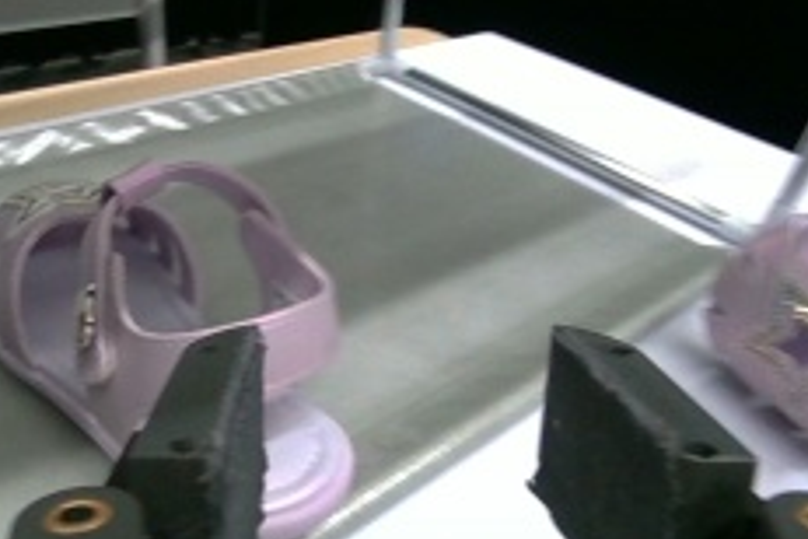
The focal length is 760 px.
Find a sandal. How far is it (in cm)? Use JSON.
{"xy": [85, 285], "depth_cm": 19.0}
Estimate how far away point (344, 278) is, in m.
0.302
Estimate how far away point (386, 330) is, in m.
0.279
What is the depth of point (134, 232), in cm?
26.0
